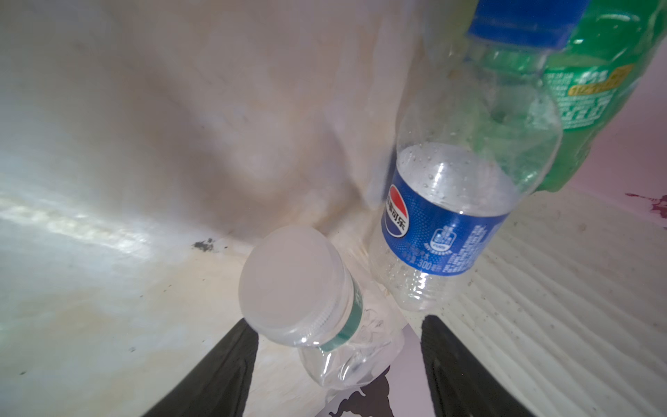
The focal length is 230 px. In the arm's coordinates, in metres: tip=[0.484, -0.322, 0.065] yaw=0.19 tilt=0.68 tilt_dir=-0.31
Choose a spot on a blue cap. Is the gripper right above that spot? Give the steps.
Blue cap: at (536, 23)
Going straight down, the gripper lands at: (281, 246)
Offset right in the picture ≈ 0.079 m
Offset up in the picture ≈ 0.089 m
Picture right, in the arm's axes = (cos(yaw), sin(yaw)) = (cos(0.19), sin(0.19)) = (0.982, 0.189)
Picture up, in the arm's axes = (-sin(yaw), cos(yaw)) = (-0.189, 0.982)
Move = offset right * picture right + offset up * picture up = 0.079 * (0.982, 0.189) + 0.089 * (-0.189, 0.982) = (0.061, 0.102) m
New position = tip + move = (0.484, -0.322) + (0.061, 0.102) = (0.545, -0.220) m
Length of the move = sqrt(0.061^2 + 0.102^2) = 0.119 m
Lined up (within 0.02 m)? 0.119 >= 0.02, so no
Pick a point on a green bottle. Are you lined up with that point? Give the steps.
Green bottle: at (594, 73)
Going straight down, the gripper lands at: (281, 246)
Offset right in the picture ≈ 0.118 m
Offset up in the picture ≈ 0.072 m
Picture right, in the arm's axes = (cos(yaw), sin(yaw)) = (cos(0.19), sin(0.19)) = (0.982, 0.189)
Picture up, in the arm's axes = (-sin(yaw), cos(yaw)) = (-0.189, 0.982)
Move = offset right * picture right + offset up * picture up = 0.118 * (0.982, 0.189) + 0.072 * (-0.189, 0.982) = (0.102, 0.093) m
New position = tip + move = (0.484, -0.322) + (0.102, 0.093) = (0.586, -0.229) m
Length of the move = sqrt(0.102^2 + 0.093^2) = 0.138 m
Lined up (within 0.02 m)? 0.138 >= 0.02, so no
